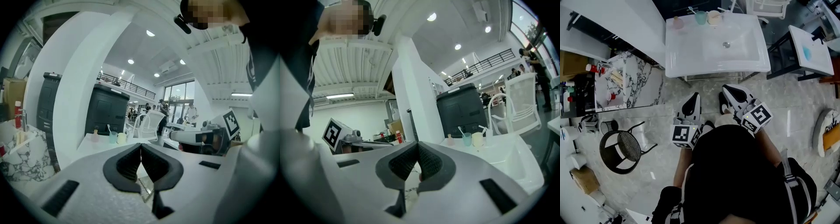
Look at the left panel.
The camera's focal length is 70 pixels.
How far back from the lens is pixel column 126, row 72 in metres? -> roughly 5.79 m
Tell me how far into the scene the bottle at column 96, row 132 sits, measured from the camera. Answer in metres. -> roughly 0.51 m
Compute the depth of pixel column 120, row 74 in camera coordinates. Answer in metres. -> roughly 5.67 m
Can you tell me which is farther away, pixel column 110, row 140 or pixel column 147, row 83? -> pixel column 147, row 83
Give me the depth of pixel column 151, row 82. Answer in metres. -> roughly 7.26 m
